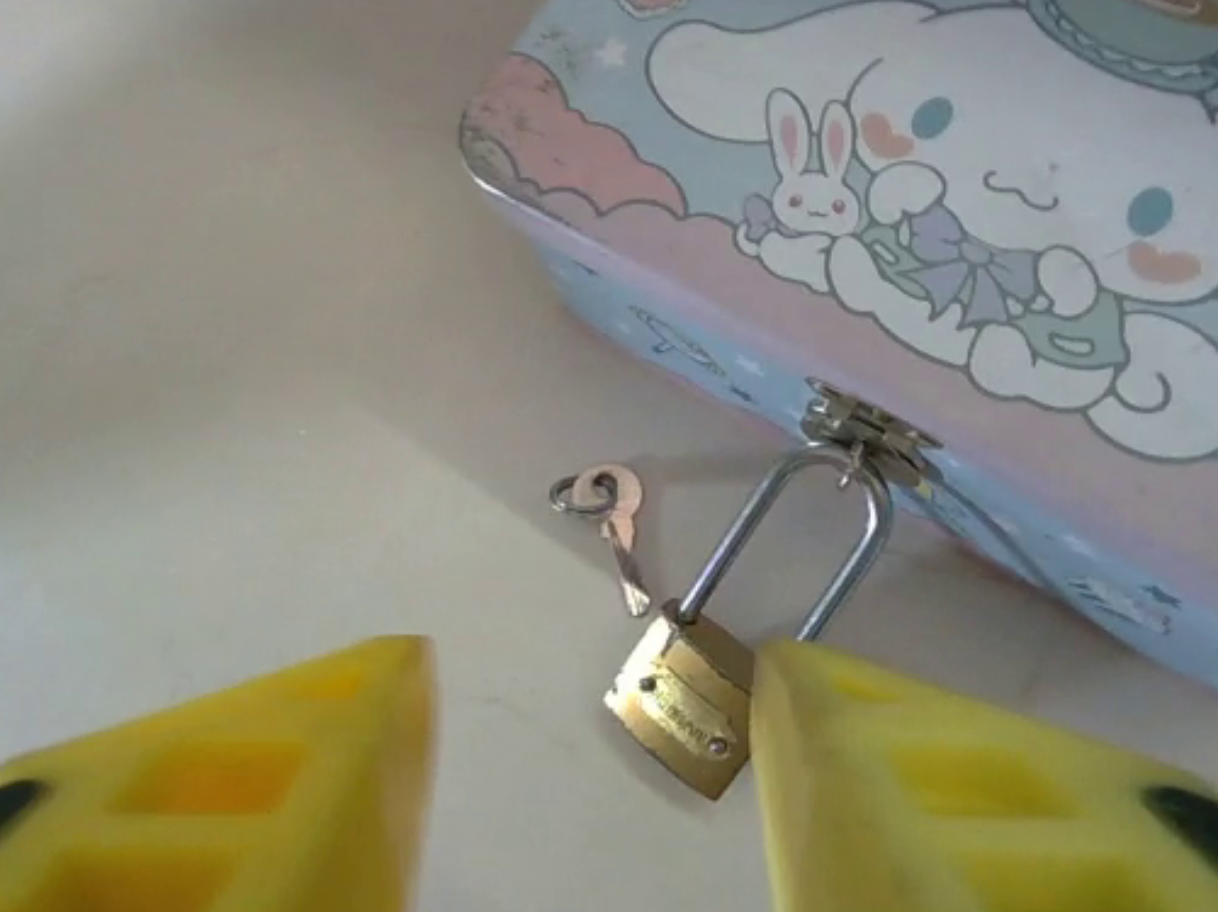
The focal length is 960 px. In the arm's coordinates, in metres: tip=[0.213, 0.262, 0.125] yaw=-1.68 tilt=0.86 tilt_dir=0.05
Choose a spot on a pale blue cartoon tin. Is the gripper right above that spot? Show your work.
Pale blue cartoon tin: at (978, 173)
Spot straight below the gripper: (687, 701)
Offset right in the picture: about 0.053 m
Offset up in the picture: about 0.076 m
Picture right, in the arm's axes = (cos(yaw), sin(yaw)) = (cos(-1.68), sin(-1.68)) = (-0.109, -0.994)
Picture up, in the arm's axes = (-sin(yaw), cos(yaw)) = (0.994, -0.109)
Move = offset right * picture right + offset up * picture up = 0.053 * (-0.109, -0.994) + 0.076 * (0.994, -0.109) = (0.070, -0.061) m
New position = tip + move = (0.213, 0.262) + (0.070, -0.061) = (0.283, 0.201) m
Distance to move = sqrt(0.070^2 + (-0.061)^2) = 0.093 m
Lined up (within 0.02 m)? 0.093 >= 0.02, so no
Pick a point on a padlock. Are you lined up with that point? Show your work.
Padlock: at (681, 691)
Spot straight below the gripper: (687, 701)
Offset right in the picture: about -0.001 m
Offset up in the picture: about 0.002 m
Picture right, in the arm's axes = (cos(yaw), sin(yaw)) = (cos(-1.68), sin(-1.68)) = (-0.109, -0.994)
Picture up, in the arm's axes = (-sin(yaw), cos(yaw)) = (0.994, -0.109)
Move = offset right * picture right + offset up * picture up = -0.001 * (-0.109, -0.994) + 0.002 * (0.994, -0.109) = (0.002, 0.001) m
New position = tip + move = (0.213, 0.262) + (0.002, 0.001) = (0.215, 0.263) m
Distance to move = sqrt(0.002^2 + 0.001^2) = 0.002 m
Lined up (within 0.02 m)? 0.002 < 0.02, so yes
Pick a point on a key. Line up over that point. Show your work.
Key: at (618, 514)
Spot straight below the gripper: (687, 701)
Offset right in the picture: about -0.017 m
Offset up in the picture: about 0.040 m
Picture right, in the arm's axes = (cos(yaw), sin(yaw)) = (cos(-1.68), sin(-1.68)) = (-0.109, -0.994)
Picture up, in the arm's axes = (-sin(yaw), cos(yaw)) = (0.994, -0.109)
Move = offset right * picture right + offset up * picture up = -0.017 * (-0.109, -0.994) + 0.040 * (0.994, -0.109) = (0.042, 0.013) m
New position = tip + move = (0.213, 0.262) + (0.042, 0.013) = (0.255, 0.275) m
Distance to move = sqrt(0.042^2 + 0.013^2) = 0.044 m
Already lined up (within 0.02 m)? 0.044 >= 0.02, so no
